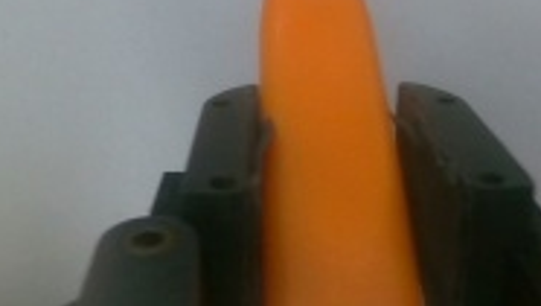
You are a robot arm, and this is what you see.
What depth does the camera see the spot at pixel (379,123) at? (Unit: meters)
The spot at pixel (379,123) sits about 0.090 m away.
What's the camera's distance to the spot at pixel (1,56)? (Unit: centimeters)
The camera is 21.4 cm from the spot at pixel (1,56).
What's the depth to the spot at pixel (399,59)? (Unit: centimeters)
19.3 cm from the camera.
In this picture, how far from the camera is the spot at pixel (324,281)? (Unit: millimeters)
The spot at pixel (324,281) sits about 78 mm away.
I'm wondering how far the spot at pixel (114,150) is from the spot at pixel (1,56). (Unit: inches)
Just about 2.4 in.
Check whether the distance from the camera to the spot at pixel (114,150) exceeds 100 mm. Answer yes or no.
yes
